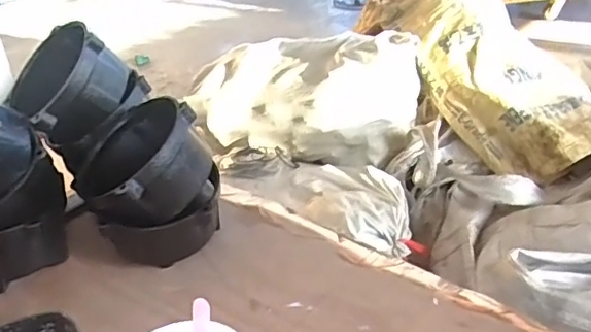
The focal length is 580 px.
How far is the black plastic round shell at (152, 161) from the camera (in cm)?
57.5
